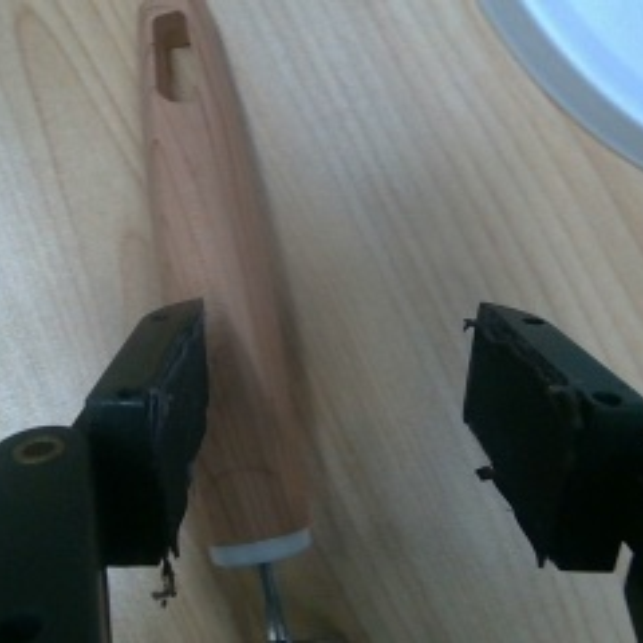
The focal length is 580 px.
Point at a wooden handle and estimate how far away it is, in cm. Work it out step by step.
Location: (212, 226)
Edges: (164, 288), (272, 271)
Size in the image = √((272 - 164)² + (288 - 271)²) = 109 px
Physical size ≈ 2.3 cm
Distance = focal length · physical size / size in the image = 580 · 2.3 / 109 = 12.2 cm
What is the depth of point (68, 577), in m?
0.050
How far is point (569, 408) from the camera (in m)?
0.071
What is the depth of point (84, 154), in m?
0.135
